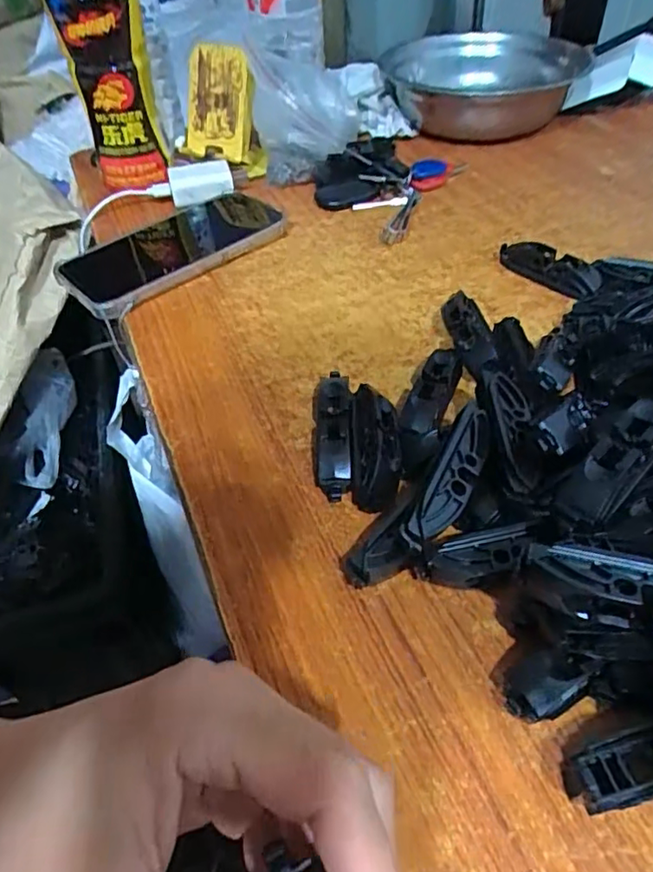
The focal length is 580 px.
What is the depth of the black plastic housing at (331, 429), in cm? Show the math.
Edges: (332, 371), (330, 502)
Real span ~ 6.7 cm
Span in pixels = sqrt((332 - 330)**2 + (502 - 371)**2) = 131 px
Distance from the camera = focal length * real span / span in pixels = 580 * 6.7 / 131 = 29.7 cm
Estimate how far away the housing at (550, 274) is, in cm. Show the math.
Edges: (500, 247), (598, 288)
Real span ~ 7.1 cm
Span in pixels = sqrt((598 - 500)**2 + (288 - 247)**2) = 106 px
Distance from the camera = focal length * real span / span in pixels = 580 * 7.1 / 106 = 38.8 cm
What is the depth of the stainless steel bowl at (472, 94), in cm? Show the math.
Edges: (377, 62), (593, 62)
Real span ~ 21.4 cm
Span in pixels = 593 - 377 = 216 px
Distance from the camera = focal length * real span / span in pixels = 580 * 21.4 / 216 = 57.5 cm
